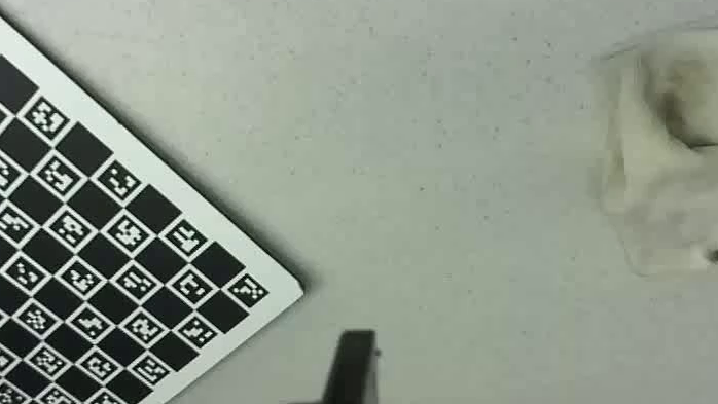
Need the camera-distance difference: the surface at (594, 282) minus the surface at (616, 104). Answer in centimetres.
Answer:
10.5
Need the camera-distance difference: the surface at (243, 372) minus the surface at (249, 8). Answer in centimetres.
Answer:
15.4
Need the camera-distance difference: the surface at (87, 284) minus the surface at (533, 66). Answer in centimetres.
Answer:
11.3
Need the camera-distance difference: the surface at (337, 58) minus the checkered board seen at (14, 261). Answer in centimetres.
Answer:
-9.8
